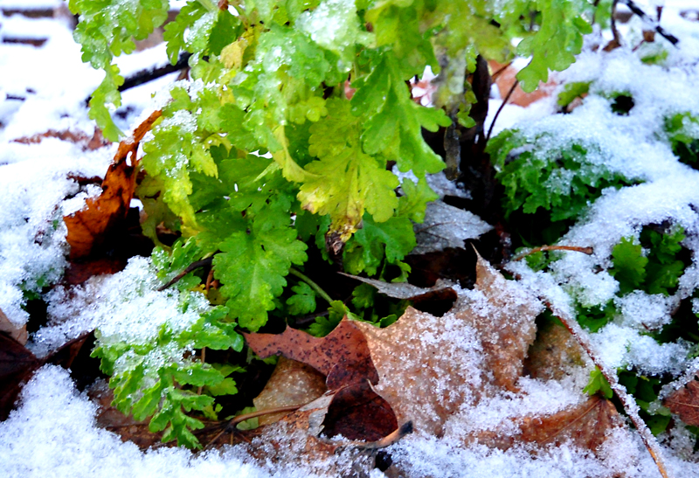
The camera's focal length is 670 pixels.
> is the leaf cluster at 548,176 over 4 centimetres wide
Yes.
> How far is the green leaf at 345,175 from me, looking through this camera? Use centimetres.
24.3 centimetres.
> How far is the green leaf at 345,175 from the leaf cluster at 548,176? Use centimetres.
11.9 centimetres.
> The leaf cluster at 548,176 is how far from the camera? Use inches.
12.4 inches.
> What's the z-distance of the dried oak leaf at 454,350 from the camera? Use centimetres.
25.8 centimetres.
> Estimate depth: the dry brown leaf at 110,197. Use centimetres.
28.5 centimetres.
